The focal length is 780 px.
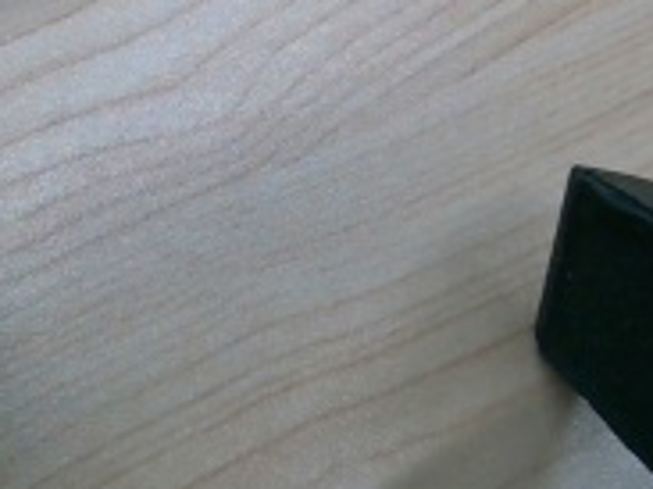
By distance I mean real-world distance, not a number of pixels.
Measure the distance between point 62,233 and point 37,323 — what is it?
13 mm

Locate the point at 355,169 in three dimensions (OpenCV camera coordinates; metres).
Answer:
(0.003, -0.011, 0.112)

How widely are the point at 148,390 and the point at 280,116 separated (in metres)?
0.044

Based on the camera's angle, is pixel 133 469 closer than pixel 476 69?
Yes

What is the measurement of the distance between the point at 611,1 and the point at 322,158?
57 millimetres

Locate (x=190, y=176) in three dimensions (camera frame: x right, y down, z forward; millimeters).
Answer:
(-19, -9, 106)

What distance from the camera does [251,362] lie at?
0.098m

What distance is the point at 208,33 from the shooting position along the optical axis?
115mm

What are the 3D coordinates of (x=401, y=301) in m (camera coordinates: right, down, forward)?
(0.009, 0.007, 0.106)

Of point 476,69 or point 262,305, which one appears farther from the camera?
point 476,69

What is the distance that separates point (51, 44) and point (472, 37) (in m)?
0.064

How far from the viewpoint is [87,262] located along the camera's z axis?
0.321ft

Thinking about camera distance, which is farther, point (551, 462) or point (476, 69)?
point (476, 69)

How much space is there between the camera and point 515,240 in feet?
0.371

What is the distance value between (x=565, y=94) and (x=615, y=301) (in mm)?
47

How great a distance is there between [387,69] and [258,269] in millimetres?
38

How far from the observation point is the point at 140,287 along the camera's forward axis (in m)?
0.098

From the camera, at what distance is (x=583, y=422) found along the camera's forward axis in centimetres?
10.5

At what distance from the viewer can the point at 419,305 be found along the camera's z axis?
0.349ft

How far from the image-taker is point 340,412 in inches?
3.87

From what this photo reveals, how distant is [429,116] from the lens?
0.387 ft
